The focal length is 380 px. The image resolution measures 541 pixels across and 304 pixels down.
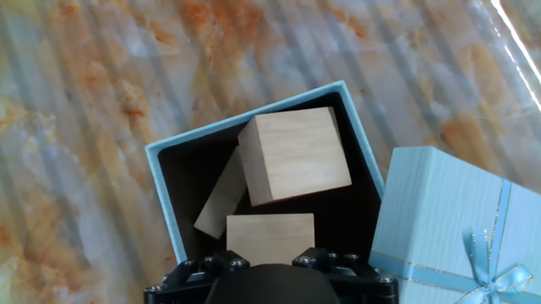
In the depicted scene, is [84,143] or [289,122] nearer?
[289,122]

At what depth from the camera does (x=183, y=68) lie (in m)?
0.34

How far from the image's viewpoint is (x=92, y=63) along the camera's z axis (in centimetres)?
34.6

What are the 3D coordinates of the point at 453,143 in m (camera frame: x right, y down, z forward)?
(0.153, -0.012, 0.326)

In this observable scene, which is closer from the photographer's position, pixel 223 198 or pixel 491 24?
pixel 223 198

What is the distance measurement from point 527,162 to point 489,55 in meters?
0.10

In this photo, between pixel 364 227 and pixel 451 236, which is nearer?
pixel 451 236

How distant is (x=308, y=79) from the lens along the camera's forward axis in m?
0.34

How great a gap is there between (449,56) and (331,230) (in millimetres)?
186

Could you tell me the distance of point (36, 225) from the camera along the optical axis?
0.33m

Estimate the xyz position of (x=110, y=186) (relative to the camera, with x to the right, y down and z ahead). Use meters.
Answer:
(-0.141, 0.025, 0.330)

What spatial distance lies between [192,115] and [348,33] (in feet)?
0.52

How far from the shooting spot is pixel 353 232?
0.31 meters

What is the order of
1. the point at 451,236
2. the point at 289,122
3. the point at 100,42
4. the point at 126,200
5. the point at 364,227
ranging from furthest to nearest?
1. the point at 100,42
2. the point at 126,200
3. the point at 364,227
4. the point at 289,122
5. the point at 451,236

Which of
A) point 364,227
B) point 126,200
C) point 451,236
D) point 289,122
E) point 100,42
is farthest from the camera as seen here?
point 100,42

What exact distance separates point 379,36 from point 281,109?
0.13m

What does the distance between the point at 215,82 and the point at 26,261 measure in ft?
0.72

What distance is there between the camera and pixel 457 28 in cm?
34.1

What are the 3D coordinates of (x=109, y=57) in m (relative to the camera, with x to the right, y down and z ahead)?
(-0.149, -0.090, 0.347)

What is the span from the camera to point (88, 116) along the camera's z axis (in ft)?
1.11

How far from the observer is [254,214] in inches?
12.25

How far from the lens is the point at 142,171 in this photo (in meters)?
0.33

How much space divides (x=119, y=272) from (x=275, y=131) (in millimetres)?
182
